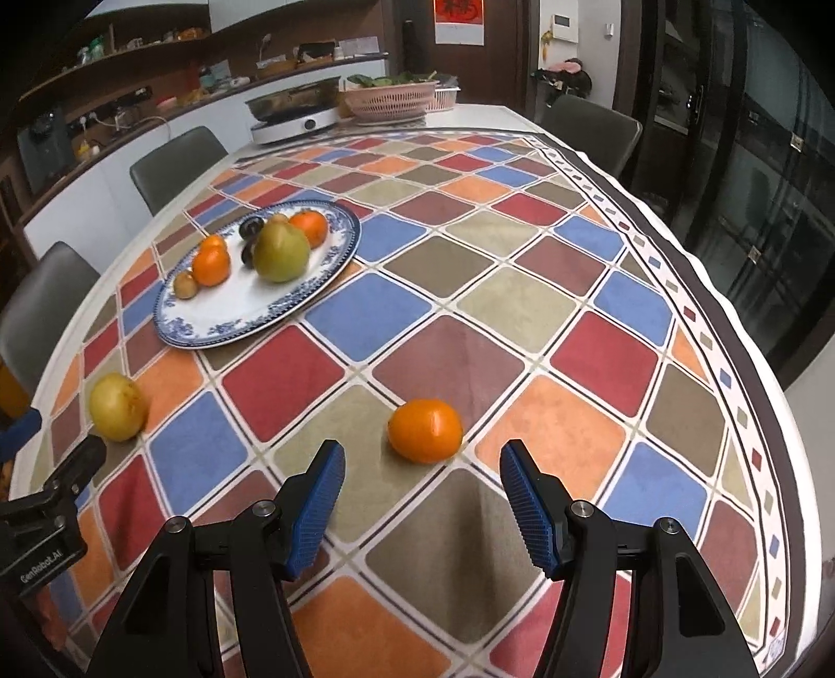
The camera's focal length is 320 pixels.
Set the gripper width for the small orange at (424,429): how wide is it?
1.4 inches

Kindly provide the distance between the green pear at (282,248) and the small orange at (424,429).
6.8 inches

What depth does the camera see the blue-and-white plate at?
9.2 inches

